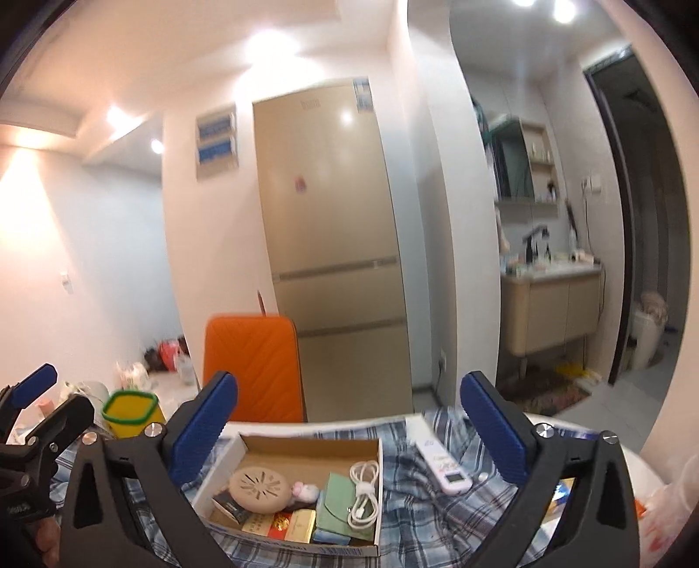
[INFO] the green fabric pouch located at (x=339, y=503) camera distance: 254 mm
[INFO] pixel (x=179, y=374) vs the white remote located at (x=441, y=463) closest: the white remote located at (x=441, y=463)
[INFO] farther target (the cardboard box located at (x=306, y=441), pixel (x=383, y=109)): pixel (x=383, y=109)
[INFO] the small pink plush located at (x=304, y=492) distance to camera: 274 mm
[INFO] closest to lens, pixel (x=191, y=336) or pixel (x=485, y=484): pixel (x=485, y=484)
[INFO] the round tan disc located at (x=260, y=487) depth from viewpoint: 264 mm
